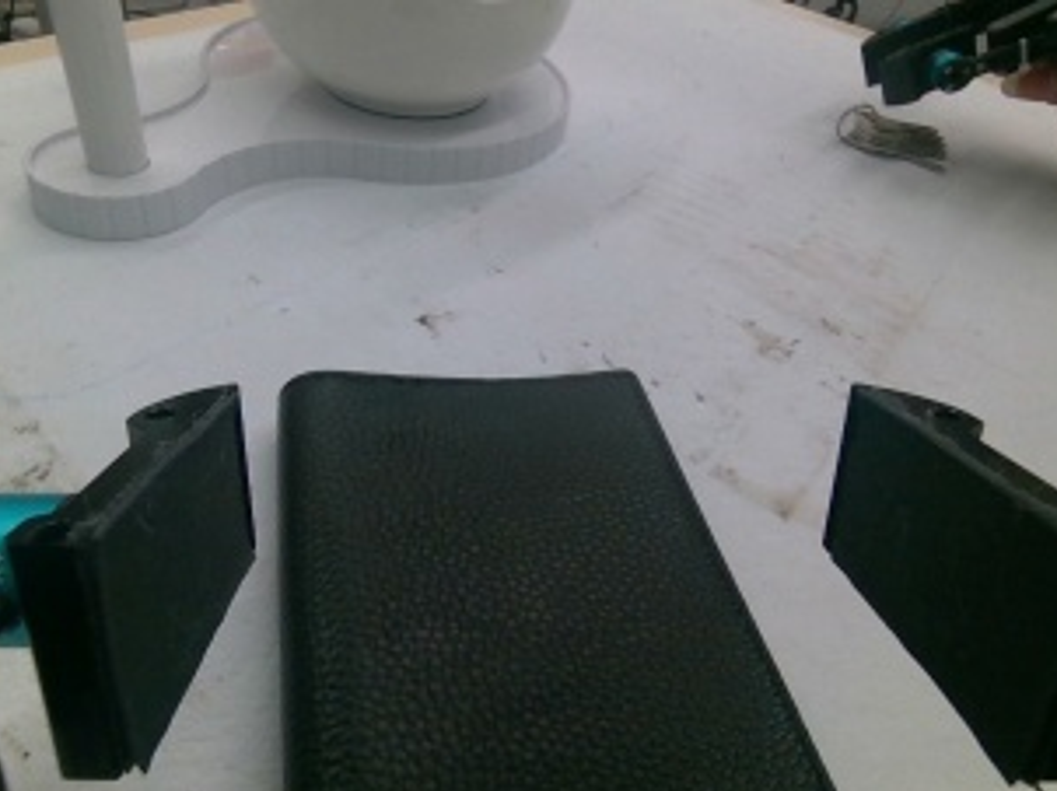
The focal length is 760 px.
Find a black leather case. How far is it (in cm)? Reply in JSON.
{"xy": [537, 691], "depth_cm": 13.9}
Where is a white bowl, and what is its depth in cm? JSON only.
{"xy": [414, 57], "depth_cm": 28.5}
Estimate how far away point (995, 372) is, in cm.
26.8
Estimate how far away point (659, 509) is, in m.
0.17
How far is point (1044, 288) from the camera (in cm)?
31.8
